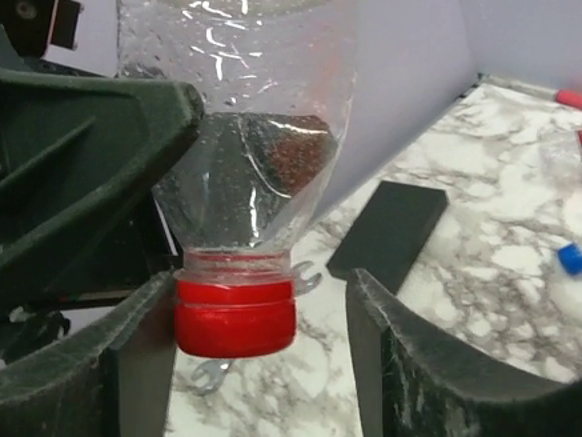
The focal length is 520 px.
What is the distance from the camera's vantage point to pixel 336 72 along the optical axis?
13.1 cm

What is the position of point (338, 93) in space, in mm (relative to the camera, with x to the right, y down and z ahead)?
(12, -32, 133)

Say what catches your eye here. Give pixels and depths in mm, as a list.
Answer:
- red cap [233, 311]: 125 mm

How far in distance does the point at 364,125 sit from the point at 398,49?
0.125 meters

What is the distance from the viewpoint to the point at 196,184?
0.125 metres

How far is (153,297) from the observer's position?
12.3 cm

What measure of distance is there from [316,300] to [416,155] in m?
0.280

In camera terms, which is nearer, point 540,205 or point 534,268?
point 534,268

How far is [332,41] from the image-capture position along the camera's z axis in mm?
128

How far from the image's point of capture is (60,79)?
0.445ft

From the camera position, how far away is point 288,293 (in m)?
0.132

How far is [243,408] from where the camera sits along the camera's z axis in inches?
24.41

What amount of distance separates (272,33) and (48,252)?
0.078 m

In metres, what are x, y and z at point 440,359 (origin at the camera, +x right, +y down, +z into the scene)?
(0.024, 0.022, 0.083)

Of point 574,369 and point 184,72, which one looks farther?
point 574,369

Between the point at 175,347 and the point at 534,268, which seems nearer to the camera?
the point at 175,347

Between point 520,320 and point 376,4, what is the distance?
46.6cm

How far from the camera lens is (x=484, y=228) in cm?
65.1
